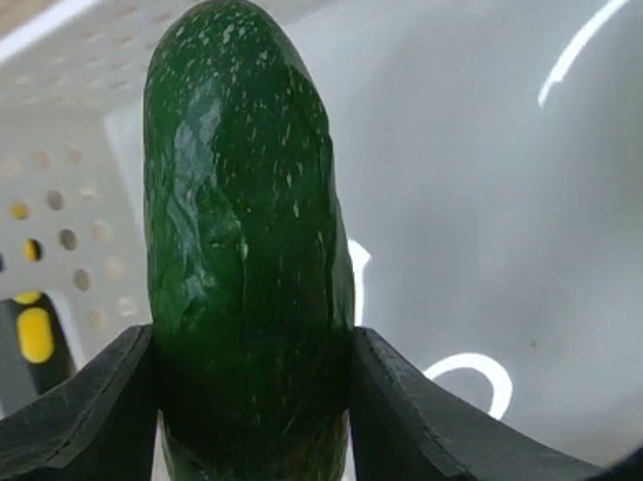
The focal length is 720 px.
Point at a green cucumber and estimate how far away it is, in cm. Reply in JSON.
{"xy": [246, 233], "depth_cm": 11.3}
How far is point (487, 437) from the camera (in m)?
0.083
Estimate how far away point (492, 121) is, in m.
0.213
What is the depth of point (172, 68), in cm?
11.8
